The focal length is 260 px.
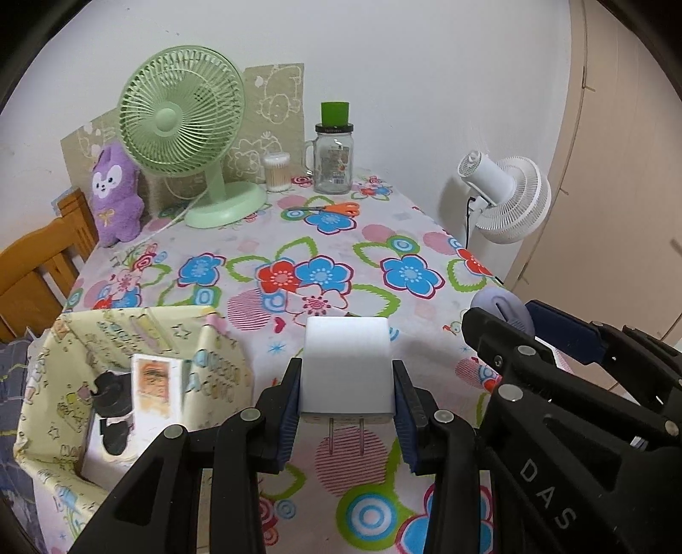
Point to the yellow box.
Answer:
(56, 375)

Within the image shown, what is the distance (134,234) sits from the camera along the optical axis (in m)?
0.395

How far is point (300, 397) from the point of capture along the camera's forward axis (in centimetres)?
9.6

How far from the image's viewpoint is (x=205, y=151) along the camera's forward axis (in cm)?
29.6

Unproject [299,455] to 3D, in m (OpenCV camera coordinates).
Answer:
(-0.035, 0.123, 0.176)

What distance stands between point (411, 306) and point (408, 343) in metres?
0.052

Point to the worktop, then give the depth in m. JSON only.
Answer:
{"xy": [384, 239], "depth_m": 0.380}

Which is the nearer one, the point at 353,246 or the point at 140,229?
the point at 353,246

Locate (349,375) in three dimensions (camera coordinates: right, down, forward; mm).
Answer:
(2, 31, 101)

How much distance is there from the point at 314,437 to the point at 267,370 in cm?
7.6

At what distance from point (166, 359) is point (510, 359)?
0.597 feet

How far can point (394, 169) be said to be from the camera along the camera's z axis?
64.7 centimetres

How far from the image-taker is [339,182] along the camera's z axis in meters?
0.471

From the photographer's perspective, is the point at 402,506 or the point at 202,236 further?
the point at 202,236

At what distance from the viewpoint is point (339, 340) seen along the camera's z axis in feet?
0.364

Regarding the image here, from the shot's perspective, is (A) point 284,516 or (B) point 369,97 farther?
(B) point 369,97

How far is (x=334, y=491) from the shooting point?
0.157m

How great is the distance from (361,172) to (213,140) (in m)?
0.390

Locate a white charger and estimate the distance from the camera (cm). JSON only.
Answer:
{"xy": [346, 367], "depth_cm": 10.4}

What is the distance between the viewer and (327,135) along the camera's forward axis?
410mm
